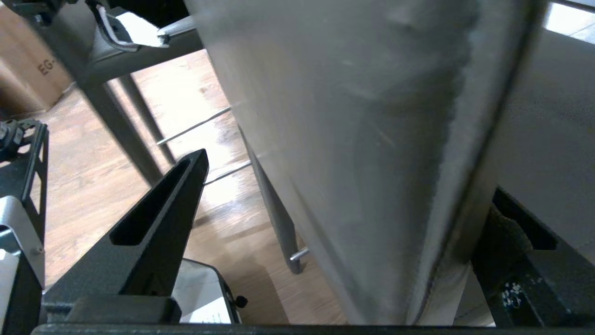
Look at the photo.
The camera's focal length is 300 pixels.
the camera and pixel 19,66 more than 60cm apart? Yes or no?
yes
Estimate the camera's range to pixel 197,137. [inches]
Depth: 50.7in.
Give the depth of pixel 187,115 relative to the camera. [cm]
That's 141.9cm.
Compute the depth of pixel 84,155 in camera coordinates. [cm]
Roughly 114.6cm.
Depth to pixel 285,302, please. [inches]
Roughly 30.2in.
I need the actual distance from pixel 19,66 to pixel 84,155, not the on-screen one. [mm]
It's about 430mm.
